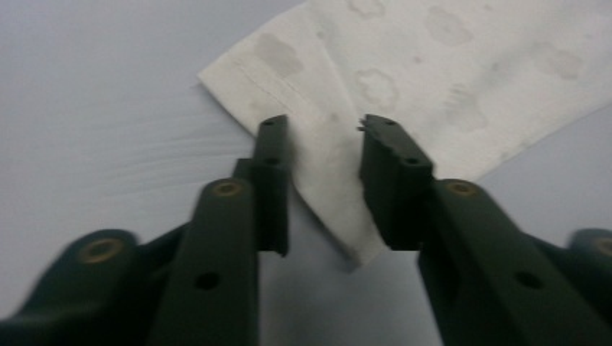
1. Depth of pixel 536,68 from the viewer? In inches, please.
4.8 in.
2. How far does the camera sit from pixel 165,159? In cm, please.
10.7 cm.
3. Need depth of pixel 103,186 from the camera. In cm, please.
10.4 cm.
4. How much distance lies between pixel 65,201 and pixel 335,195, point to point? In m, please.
0.089 m.
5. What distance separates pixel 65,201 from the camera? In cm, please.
10.2 cm.
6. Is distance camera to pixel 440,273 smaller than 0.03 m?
No.
